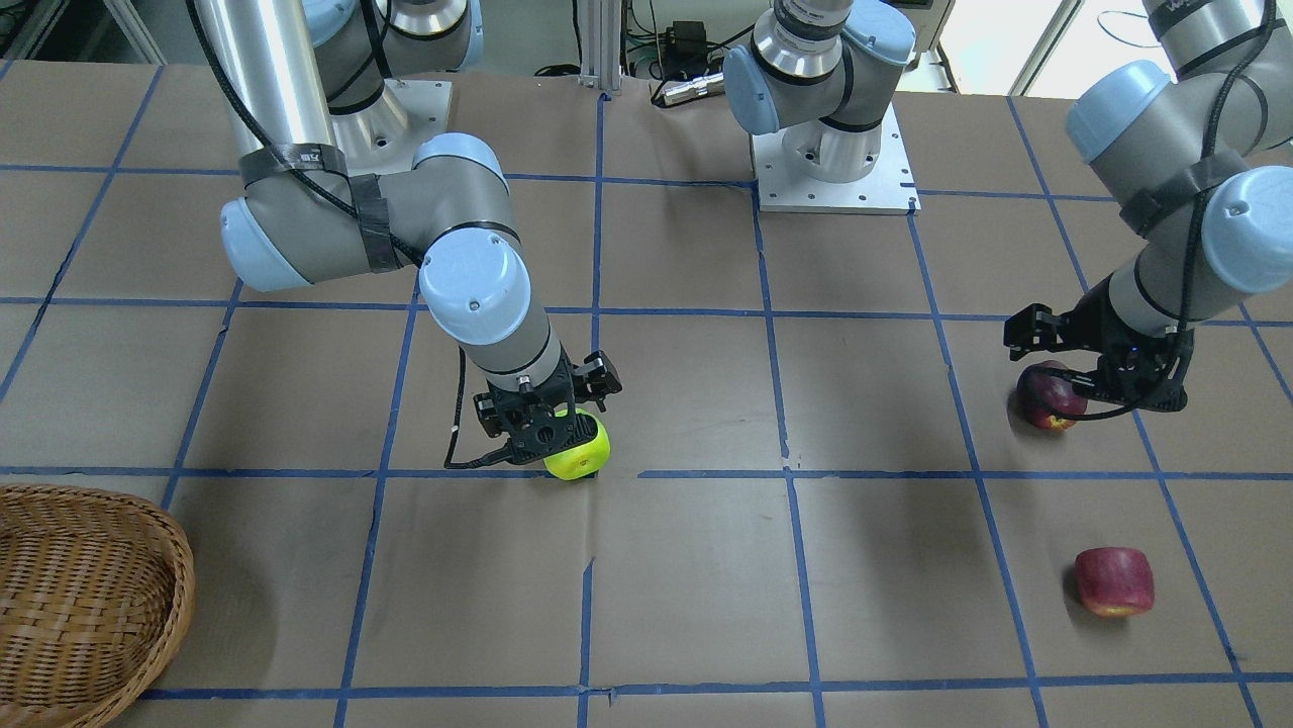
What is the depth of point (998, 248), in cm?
105.7
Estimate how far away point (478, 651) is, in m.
0.746
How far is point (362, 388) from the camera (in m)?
0.897
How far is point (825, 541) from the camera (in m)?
0.827
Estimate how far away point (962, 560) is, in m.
0.826
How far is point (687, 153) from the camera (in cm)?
112.1
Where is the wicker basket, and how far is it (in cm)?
(97, 587), 74.3 cm
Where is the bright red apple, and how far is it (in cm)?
(1108, 581), 75.6 cm
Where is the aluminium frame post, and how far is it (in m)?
(601, 19), 1.088 m
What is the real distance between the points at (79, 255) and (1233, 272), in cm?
129.8
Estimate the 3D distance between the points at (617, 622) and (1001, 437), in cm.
53.8
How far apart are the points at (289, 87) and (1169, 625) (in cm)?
103.6
